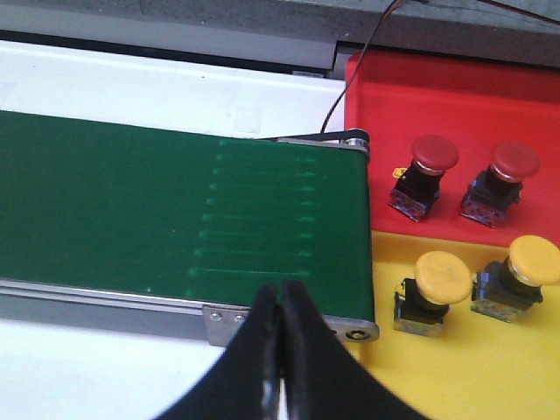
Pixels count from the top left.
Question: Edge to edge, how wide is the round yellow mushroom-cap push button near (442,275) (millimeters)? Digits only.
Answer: 36

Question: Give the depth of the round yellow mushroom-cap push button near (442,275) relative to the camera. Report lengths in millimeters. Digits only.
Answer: 288

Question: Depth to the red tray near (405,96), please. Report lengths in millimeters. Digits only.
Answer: 516

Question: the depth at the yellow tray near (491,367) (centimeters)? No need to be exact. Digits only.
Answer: 33

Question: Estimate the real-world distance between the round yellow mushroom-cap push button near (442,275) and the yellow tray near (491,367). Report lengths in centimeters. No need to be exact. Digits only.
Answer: 10

